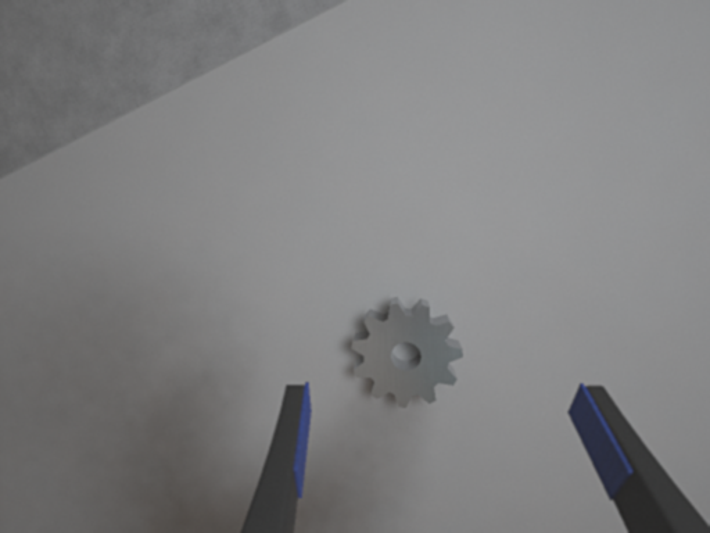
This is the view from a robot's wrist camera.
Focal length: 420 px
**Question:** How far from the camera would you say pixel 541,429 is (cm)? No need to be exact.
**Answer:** 22 cm

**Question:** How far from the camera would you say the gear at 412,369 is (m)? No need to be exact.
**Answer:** 0.21 m

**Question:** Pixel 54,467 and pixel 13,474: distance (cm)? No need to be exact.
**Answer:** 3 cm

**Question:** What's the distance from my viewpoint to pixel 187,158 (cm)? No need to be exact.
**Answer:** 21 cm

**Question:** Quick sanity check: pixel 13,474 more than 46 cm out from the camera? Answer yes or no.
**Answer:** no

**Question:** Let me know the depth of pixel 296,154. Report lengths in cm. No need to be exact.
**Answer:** 21 cm

